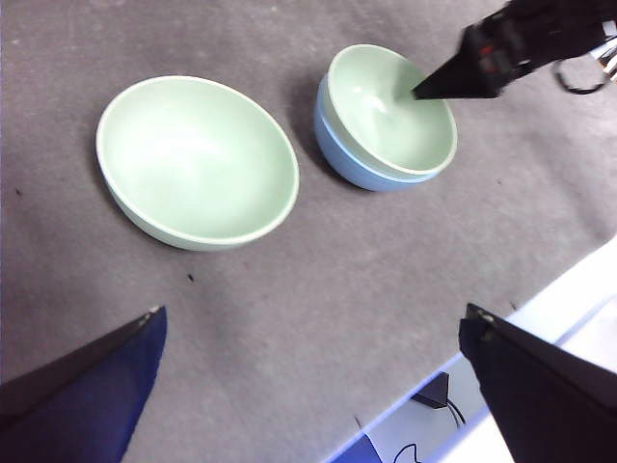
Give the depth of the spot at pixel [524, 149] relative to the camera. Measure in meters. Depth: 0.606 m.
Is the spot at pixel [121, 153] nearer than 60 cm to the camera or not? Yes
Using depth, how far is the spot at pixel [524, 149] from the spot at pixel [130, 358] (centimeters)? Around 61.7 cm.
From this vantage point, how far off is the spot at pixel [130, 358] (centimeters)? The spot at pixel [130, 358] sits about 10.7 cm away.
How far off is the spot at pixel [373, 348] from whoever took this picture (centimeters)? Its depth is about 35.8 cm.
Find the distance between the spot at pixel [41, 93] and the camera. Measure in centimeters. Approximately 33.4 cm.
